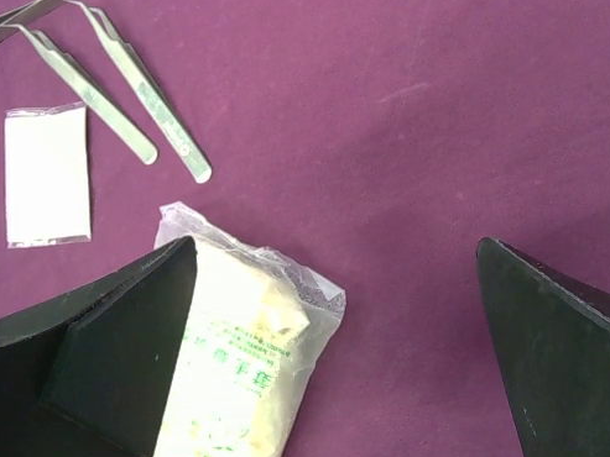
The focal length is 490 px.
The forward distance from the fingertips along the gripper's pointing direction to the cloth @ (408, 73) is 0.071 meters.
With the gripper as reference, the cloth @ (408, 73) sits to the right.
